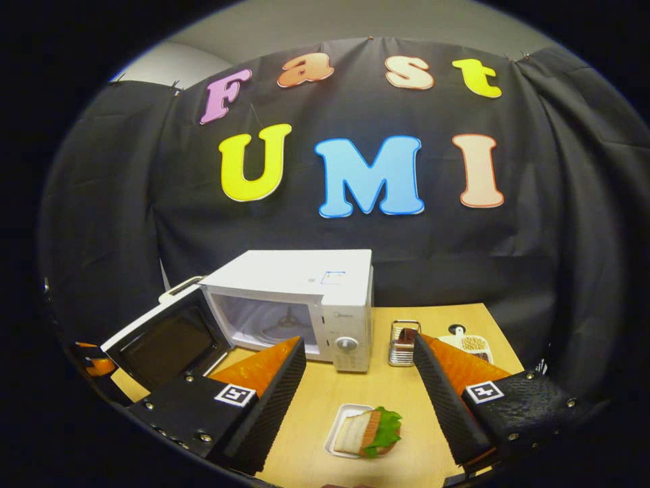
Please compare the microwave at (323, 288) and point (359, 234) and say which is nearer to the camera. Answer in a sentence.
The nearer one is the microwave at (323, 288).
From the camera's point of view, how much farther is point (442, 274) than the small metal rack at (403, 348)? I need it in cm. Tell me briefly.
by 23.1 cm
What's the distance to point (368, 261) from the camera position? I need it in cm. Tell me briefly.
Maybe 57.8 cm.
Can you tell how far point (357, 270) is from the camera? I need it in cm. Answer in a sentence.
The depth is 52.7 cm.
